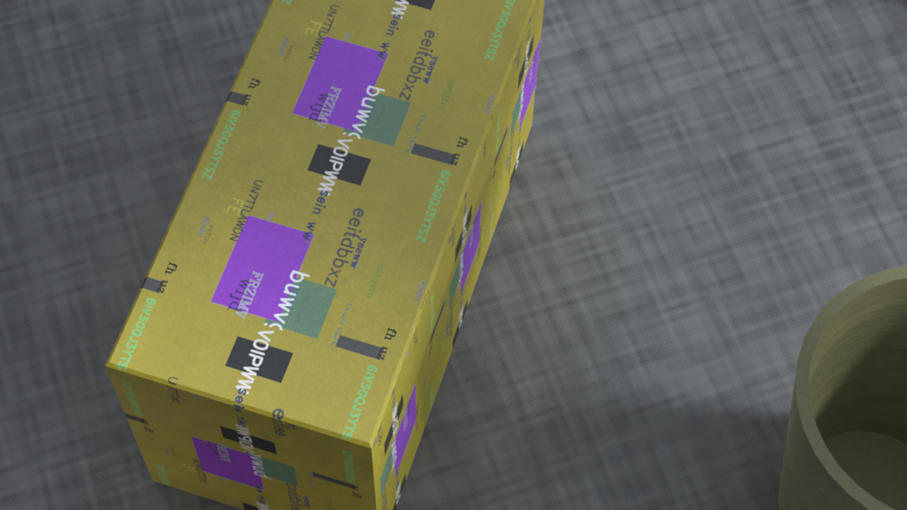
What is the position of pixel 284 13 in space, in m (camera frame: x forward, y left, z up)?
(0.421, 0.042, 0.059)

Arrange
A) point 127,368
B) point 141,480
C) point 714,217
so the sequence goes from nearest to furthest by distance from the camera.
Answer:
1. point 127,368
2. point 141,480
3. point 714,217

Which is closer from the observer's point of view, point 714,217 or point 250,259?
point 250,259

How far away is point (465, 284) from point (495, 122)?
5.2cm

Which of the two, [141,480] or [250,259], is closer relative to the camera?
[250,259]

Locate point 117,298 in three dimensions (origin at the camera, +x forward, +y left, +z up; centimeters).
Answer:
(46.9, 9.2, -1.2)

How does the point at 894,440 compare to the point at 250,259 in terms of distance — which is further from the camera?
the point at 894,440

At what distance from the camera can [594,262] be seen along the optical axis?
0.476 metres

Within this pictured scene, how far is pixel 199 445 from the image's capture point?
406mm

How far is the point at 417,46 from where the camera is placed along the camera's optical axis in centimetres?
41.7

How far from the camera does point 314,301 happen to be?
1.264 feet

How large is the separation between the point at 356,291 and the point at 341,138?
0.041 m

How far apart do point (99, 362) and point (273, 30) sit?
0.107 m

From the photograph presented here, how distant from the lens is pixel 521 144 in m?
0.483

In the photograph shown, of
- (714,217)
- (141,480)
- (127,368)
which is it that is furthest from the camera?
(714,217)

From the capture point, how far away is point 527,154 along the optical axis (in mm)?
492

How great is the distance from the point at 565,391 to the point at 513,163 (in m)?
0.066

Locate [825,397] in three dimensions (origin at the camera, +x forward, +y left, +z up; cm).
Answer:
(42.5, -9.2, -3.5)

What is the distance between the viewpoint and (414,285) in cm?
38.8

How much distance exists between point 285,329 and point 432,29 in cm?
8.8

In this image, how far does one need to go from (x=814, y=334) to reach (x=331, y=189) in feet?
0.379

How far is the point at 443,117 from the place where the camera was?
408 millimetres

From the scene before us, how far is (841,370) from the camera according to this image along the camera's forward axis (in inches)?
16.44
